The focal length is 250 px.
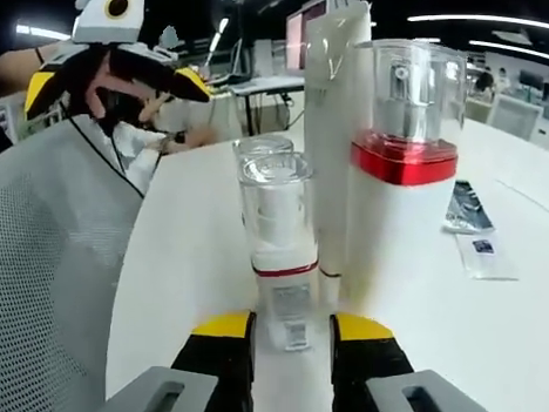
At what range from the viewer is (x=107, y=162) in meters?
0.313

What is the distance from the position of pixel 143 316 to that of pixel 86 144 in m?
0.269

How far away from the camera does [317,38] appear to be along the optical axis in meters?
0.109

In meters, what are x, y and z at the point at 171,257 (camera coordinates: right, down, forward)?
(-0.106, 0.053, 0.235)

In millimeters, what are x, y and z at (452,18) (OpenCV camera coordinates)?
(3404, -3703, 2806)

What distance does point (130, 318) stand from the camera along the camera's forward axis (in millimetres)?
168

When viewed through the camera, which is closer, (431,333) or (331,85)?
(331,85)

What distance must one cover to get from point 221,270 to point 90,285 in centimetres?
15.1

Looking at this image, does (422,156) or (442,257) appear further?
(442,257)

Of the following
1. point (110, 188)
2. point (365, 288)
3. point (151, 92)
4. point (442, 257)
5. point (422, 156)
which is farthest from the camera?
point (110, 188)

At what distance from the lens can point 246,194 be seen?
0.095 metres

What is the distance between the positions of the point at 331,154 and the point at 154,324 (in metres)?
0.180

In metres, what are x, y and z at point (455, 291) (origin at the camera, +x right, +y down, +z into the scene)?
(0.148, 0.073, 0.155)

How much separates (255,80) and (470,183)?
73.2cm

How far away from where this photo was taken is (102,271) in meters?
0.220

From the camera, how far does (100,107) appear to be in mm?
228

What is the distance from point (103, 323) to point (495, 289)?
353mm

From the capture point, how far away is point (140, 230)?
282 millimetres

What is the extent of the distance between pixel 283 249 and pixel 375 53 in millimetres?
81

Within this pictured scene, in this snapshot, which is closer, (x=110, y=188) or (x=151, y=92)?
(x=151, y=92)

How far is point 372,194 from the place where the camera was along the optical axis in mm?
86

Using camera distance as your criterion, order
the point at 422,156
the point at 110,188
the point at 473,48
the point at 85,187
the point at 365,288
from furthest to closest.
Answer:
the point at 473,48, the point at 110,188, the point at 85,187, the point at 365,288, the point at 422,156

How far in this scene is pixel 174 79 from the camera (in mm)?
206
